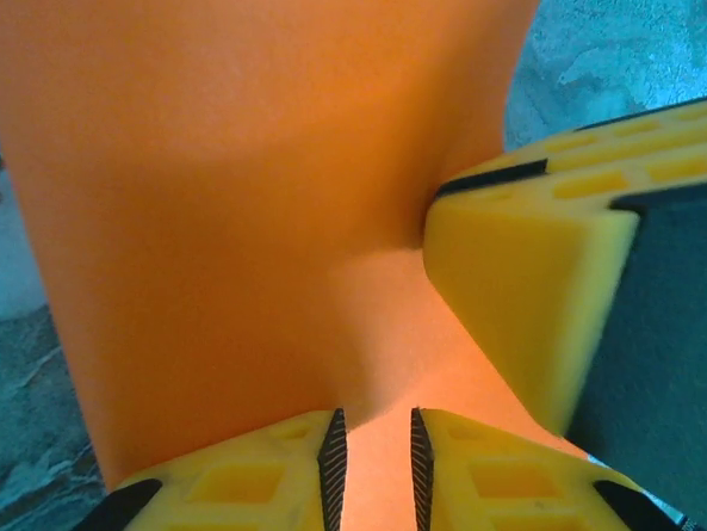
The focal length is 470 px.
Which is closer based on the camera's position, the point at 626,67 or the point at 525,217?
the point at 525,217

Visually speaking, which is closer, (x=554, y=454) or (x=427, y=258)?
(x=554, y=454)

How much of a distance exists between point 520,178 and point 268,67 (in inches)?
1.80

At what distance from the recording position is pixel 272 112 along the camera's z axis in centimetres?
6.5

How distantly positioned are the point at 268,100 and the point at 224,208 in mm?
16

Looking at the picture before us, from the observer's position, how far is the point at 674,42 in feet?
0.476

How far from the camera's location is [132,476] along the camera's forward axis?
0.215 feet

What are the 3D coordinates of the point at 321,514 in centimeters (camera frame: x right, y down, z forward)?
(-0.5, 3.6, 6.7)

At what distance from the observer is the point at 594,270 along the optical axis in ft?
0.180

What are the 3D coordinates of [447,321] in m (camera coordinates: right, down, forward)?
(0.021, 0.012, 0.103)

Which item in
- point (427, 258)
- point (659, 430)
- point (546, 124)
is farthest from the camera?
point (546, 124)

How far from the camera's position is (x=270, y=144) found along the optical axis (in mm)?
66

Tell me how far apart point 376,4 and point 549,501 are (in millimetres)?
73

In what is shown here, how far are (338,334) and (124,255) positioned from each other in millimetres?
38

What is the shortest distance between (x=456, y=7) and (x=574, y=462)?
0.076 metres

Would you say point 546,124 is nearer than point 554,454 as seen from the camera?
No

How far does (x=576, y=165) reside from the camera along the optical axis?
3.14 inches

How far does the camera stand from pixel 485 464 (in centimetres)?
6.8

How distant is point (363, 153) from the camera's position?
7.6 centimetres

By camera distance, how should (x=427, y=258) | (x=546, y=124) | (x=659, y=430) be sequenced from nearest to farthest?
1. (x=659, y=430)
2. (x=427, y=258)
3. (x=546, y=124)

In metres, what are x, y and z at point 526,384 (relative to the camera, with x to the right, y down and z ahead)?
(0.026, 0.018, 0.069)

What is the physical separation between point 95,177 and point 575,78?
11.3cm

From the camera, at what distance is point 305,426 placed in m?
0.080
